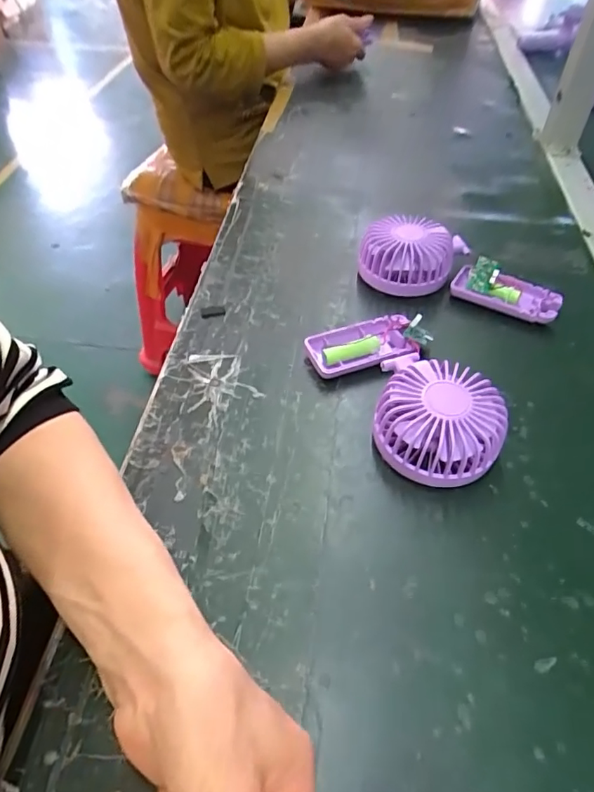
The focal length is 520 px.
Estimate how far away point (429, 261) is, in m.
0.46
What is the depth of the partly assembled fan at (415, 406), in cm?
38.9
